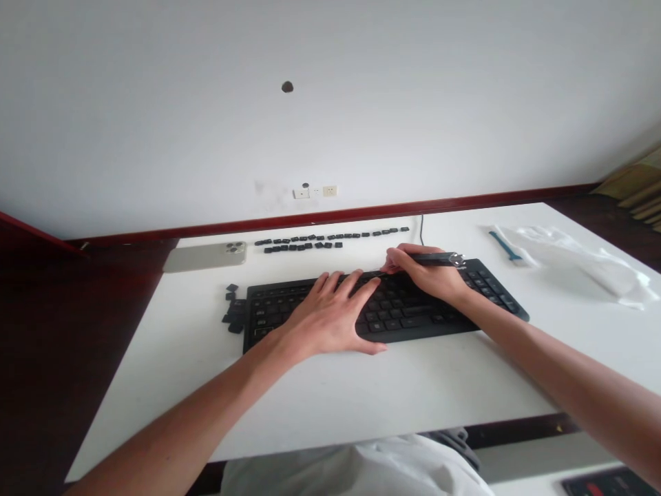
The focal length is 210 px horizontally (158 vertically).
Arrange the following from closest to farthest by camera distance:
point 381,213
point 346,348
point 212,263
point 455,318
point 346,348, point 455,318, point 212,263, point 381,213

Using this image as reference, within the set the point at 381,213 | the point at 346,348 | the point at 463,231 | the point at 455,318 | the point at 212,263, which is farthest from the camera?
the point at 381,213

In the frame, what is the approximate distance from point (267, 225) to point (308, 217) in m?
0.291

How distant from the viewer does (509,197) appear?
1711 millimetres

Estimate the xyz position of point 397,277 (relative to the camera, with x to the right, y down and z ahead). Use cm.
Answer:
(11.8, 6.8, 38.2)

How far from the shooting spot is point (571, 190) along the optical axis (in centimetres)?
173.0

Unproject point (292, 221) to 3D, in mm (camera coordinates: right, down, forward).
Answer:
(-233, -214, 1295)

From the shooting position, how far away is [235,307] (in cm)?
35.0

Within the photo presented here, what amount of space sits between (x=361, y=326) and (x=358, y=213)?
3.452 feet

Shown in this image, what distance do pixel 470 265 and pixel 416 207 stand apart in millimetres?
1143

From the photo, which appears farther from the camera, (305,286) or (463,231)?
(463,231)

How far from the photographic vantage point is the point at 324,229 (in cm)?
48.6

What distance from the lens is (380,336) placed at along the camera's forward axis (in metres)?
0.311

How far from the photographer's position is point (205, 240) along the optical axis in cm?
46.7

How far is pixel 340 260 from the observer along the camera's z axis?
42.4 cm

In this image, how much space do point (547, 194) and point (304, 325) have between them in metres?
2.371

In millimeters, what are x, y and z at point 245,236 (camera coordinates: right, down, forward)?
(-194, -35, 476)

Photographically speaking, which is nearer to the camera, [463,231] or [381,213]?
[463,231]

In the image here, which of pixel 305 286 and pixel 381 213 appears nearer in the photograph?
pixel 305 286

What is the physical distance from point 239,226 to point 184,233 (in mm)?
433

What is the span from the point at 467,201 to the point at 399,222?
55.80 inches

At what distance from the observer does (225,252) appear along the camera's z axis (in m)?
0.444

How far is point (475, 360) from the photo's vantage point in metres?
0.307
